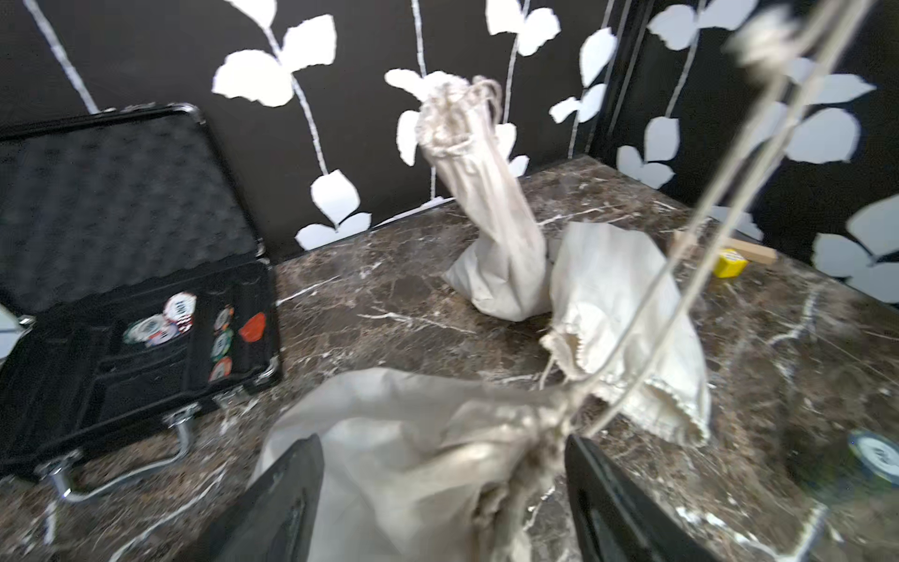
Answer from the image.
How far does the drawstring at pixel (563, 413) sit to either side of the jaws? 4.4 cm right.
I want to know how far the drawstring at pixel (563, 413) is from the camera. 11.3 cm.
